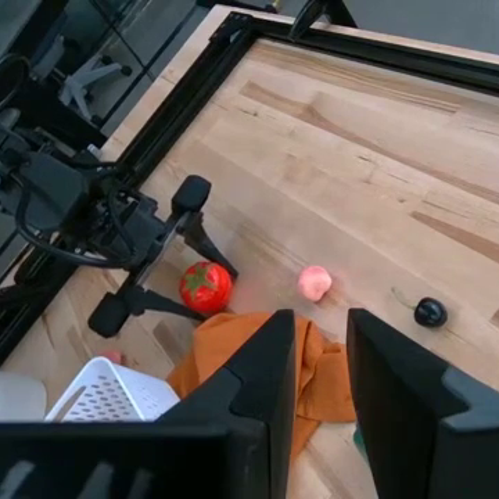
Q: After a 90-degree clockwise rotation of the image, is the pink ball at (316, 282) positioned above or below the tomato at (205, 284)?
(A) above
(B) below
A: B
Q: If someone looked at this image through the back of the sheet, on which side of the pink ball would they see the tomato at (205, 284), left or right?
(A) right
(B) left
A: A
